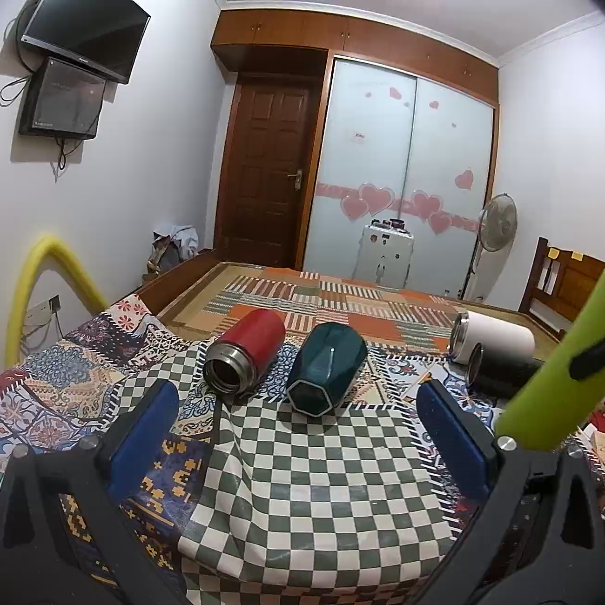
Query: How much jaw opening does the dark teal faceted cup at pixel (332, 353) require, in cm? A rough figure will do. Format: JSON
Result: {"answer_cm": 6}
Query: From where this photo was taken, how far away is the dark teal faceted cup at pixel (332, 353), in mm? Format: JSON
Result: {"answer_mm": 262}
